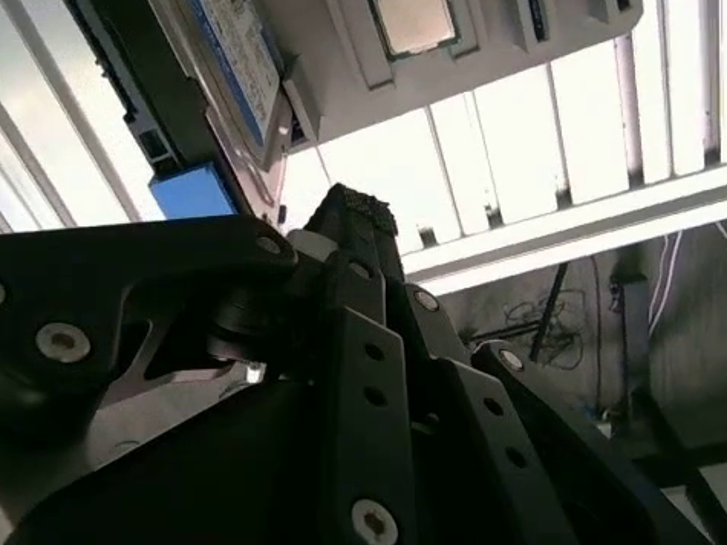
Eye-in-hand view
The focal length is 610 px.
Query: Work out how far the point at 586,429 is from the camera's viewpoint. Answer in cm.
Result: About 11.0 centimetres.
Query: Work out how far the point at 567,163 is from the camera's viewpoint. Answer in cm.
Result: About 34.6 centimetres.
Query: Work out how far the point at 55,46 is from the camera's viewpoint. Answer in cm.
Result: About 29.5 centimetres.
Query: Work out how far the point at 277,486 is from the camera's viewpoint. Answer in cm.
Result: About 7.2 centimetres.
Query: Work out how far the point at 459,395 is from the camera's viewpoint. Answer in cm.
Result: About 9.5 centimetres.
Query: Work out how far the point at 642,66 is from the camera's viewpoint. Answer in cm.
Result: About 31.7 centimetres.
Query: What's the as-the-crow-flies distance from the point at 567,163 to the point at 16,228 (cm)?
Result: About 33.4 centimetres.
Query: In this picture, how far from the camera is the point at 16,228 (cm)?
Result: About 36.6 centimetres.
